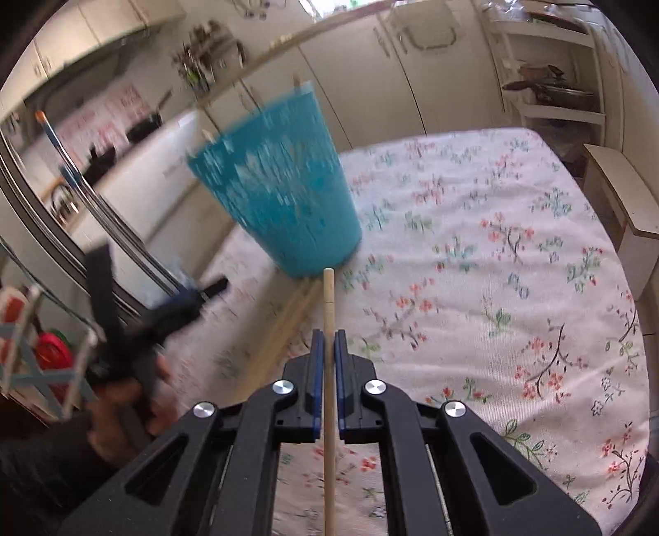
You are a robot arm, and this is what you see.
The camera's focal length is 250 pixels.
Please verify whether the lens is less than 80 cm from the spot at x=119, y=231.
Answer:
yep
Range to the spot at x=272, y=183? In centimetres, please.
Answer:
18.1
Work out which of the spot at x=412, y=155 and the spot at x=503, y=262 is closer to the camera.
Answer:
spot at x=503, y=262
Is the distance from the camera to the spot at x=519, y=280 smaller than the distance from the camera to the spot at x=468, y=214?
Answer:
yep
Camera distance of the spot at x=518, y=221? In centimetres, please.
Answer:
18.3
